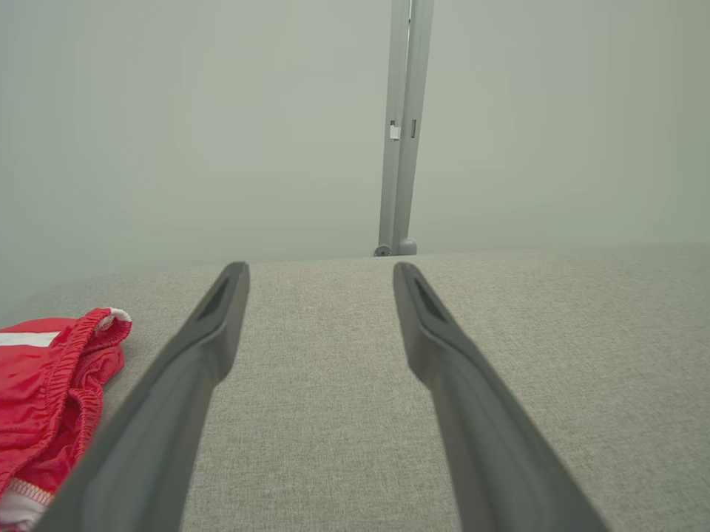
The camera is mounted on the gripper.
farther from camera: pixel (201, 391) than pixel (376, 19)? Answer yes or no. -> No.
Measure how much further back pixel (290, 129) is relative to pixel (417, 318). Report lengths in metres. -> About 0.574 m.
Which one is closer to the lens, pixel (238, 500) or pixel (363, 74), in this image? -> Pixel (238, 500).
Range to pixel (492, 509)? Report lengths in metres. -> About 0.058 m.
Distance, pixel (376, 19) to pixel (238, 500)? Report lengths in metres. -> About 0.693 m.
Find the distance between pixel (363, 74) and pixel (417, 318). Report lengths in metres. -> About 0.659 m.
